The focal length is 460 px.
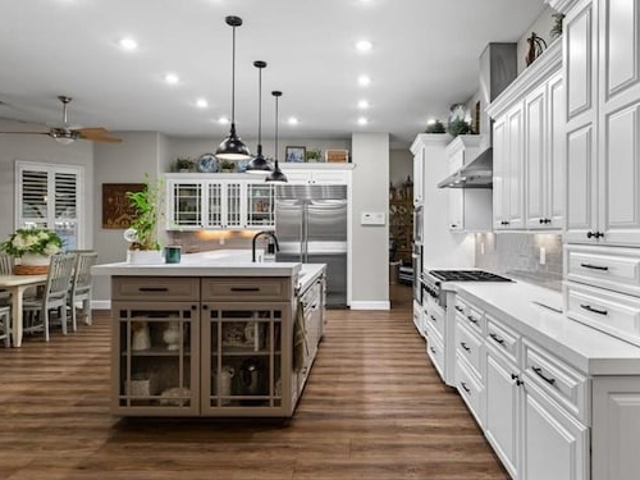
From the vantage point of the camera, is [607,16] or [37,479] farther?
[37,479]

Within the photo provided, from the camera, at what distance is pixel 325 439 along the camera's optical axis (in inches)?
113

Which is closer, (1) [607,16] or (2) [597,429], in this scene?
(2) [597,429]

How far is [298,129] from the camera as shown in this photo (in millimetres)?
7471

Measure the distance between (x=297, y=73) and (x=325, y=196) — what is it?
2.82m

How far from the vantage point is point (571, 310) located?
2.07 metres

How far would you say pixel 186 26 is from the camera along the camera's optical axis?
382 cm

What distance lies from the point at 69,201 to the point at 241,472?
6.63 m

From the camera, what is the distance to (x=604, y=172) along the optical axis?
1.76 metres

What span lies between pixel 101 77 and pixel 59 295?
270 cm

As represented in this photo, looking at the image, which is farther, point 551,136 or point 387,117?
point 387,117

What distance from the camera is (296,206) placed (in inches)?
292

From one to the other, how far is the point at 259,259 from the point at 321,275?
1160mm

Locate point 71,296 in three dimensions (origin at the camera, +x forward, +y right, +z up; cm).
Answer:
(630, -325, -73)

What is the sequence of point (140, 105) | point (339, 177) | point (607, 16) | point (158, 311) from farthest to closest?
point (339, 177) → point (140, 105) → point (158, 311) → point (607, 16)

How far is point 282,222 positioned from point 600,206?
5.87 m

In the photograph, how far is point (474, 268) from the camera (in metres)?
5.18

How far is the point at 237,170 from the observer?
26.2 ft

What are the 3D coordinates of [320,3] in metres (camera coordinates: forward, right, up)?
(3.37, 0.01, 1.75)

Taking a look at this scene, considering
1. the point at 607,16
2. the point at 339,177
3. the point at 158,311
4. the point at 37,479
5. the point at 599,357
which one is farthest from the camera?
the point at 339,177

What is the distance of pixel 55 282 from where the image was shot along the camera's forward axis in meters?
5.84

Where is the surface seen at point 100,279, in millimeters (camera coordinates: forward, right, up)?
(7932, -3622, -651)

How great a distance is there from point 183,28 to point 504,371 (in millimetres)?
3553
